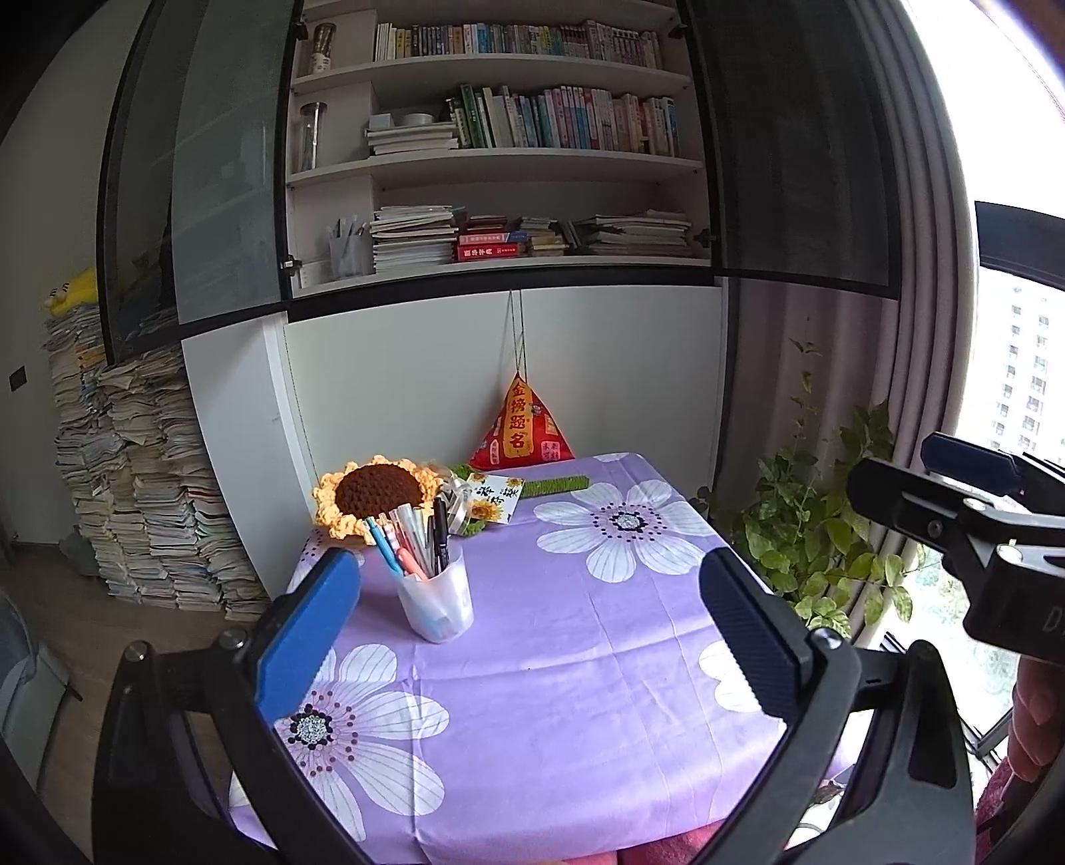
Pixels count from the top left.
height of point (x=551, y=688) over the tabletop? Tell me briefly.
It's 0.0 cm up.
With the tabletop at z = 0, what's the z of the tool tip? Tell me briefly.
The tips are 25.6 cm up.
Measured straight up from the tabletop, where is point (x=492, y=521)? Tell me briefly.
Its height is 2.0 cm.
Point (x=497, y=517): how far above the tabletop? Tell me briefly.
Its height is 2.2 cm.
